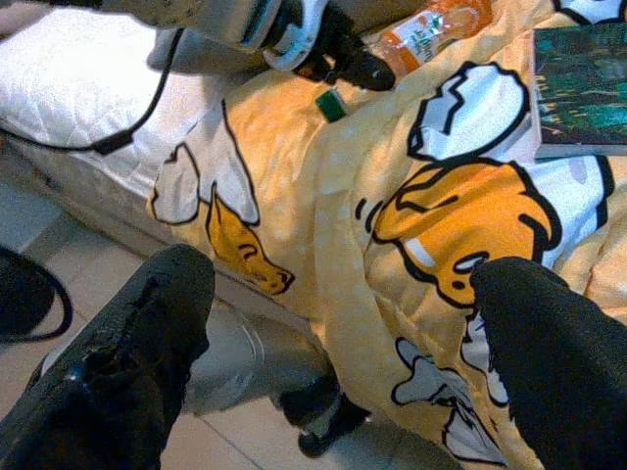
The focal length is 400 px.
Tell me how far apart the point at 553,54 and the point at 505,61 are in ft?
0.120

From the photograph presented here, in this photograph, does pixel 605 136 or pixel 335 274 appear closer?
pixel 605 136

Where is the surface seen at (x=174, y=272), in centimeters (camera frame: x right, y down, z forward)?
(-2.9, 0.9, 8.3)

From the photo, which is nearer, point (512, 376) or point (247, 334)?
point (512, 376)

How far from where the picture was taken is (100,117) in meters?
0.664

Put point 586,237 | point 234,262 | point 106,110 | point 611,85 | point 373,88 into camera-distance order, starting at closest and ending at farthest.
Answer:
point 586,237 < point 611,85 < point 373,88 < point 234,262 < point 106,110

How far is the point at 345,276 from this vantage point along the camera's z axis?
377 millimetres

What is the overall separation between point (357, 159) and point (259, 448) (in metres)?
0.717

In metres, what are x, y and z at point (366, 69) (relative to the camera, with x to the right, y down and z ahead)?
(0.047, -0.140, 0.341)

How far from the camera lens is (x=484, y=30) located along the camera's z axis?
0.358 metres

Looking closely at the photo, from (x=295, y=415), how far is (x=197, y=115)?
44.3 centimetres

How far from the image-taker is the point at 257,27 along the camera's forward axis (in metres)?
0.281

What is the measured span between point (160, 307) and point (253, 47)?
26.9 cm

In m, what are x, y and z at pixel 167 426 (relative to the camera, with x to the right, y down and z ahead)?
(-0.026, 0.036, 0.072)

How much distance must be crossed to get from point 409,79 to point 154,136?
38.2 cm

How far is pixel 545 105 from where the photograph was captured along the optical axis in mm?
295

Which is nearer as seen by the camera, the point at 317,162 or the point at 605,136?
the point at 605,136

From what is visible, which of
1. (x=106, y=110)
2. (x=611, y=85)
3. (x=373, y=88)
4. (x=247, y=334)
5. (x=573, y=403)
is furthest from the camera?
(x=106, y=110)

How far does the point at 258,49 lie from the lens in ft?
0.990

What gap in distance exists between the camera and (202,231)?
0.524m

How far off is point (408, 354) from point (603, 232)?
22.6 centimetres

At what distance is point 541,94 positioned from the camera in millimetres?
303

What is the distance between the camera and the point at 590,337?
0.213ft
